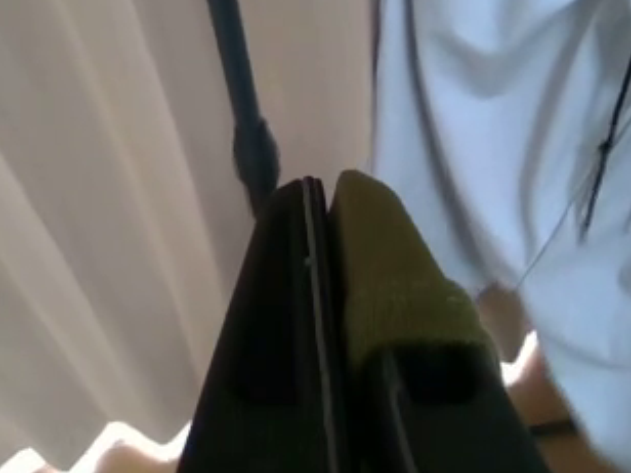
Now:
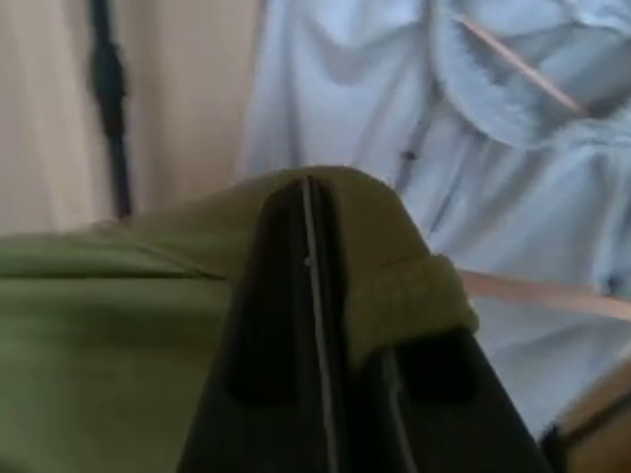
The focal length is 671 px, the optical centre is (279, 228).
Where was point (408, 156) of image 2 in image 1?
[604, 147]
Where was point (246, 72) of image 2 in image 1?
[365, 120]
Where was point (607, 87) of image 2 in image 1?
out of view
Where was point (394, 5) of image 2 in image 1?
out of view
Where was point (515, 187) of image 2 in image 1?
out of view
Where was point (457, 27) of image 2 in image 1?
out of view
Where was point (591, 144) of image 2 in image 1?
out of view
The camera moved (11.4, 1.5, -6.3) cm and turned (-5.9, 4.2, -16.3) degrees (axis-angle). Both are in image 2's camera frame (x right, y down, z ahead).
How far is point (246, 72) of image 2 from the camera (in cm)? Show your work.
In image 1: (365, 120)
Lens distortion: small
With the camera's turn undone = (365, 120) rotated by (5.9, -4.2, 16.3) degrees = (354, 72)
Shift in x = 354 - 246 = 108 px
Pixels from centre = 354 - 279 = 75 px
Depth = (focal length * move right - pixels from centre * move ahead) / shift = (671 * 11.4 - 75 * (-6.3)) / 108 = (7649.4 - (-472.5)) / 108 = 8121.9 / 108 = 75.2 cm
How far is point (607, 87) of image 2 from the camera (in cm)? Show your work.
In image 1: out of view, so can't triangulate
Depth ≈ 46.2 cm
